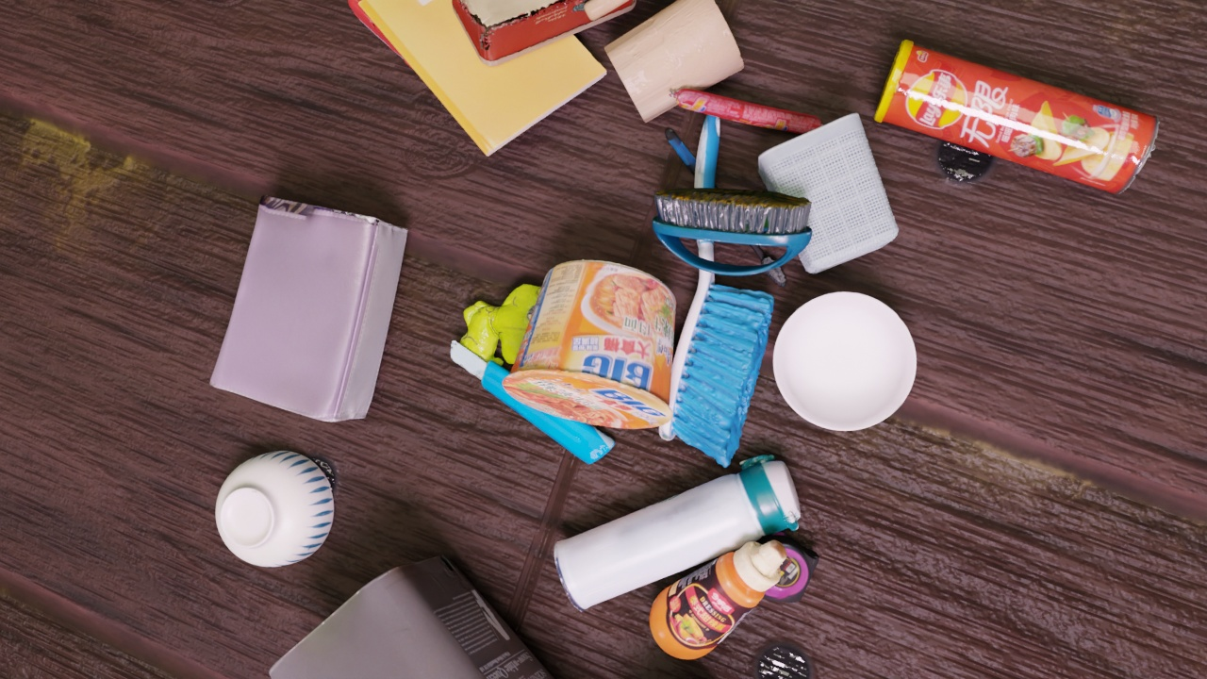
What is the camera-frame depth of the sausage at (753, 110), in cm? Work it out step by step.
Edge pixels: (671, 93), (820, 126)
Actual size across the line of sight: about 13.9 cm
Apparent size = sqrt((820 - 671)^2 + (126 - 93)^2) = 153 px
Focal length: about 870 px
Depth = focal length * actual size / apparent size = 870 * 13.9 / 153 = 79.0 cm
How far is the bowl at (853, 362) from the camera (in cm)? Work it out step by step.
Edge pixels: (772, 361), (917, 361)
Actual size across the line of sight: about 12.8 cm
Apparent size = 917 - 772 = 145 px
Depth = focal length * actual size / apparent size = 870 * 12.8 / 145 = 76.8 cm
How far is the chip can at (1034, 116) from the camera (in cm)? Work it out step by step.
Edge pixels: (887, 77), (1147, 158)
Actual size across the line of sight: about 23.5 cm
Apparent size = sqrt((1147 - 887)^2 + (158 - 77)^2) = 272 px
Depth = focal length * actual size / apparent size = 870 * 23.5 / 272 = 75.2 cm
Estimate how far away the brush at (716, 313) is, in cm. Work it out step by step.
Edge pixels: (716, 118), (671, 439)
Actual size across the line of sight: about 29.6 cm
Apparent size = sqrt((716 - 671)^2 + (439 - 118)^2) = 324 px
Depth = focal length * actual size / apparent size = 870 * 29.6 / 324 = 79.5 cm
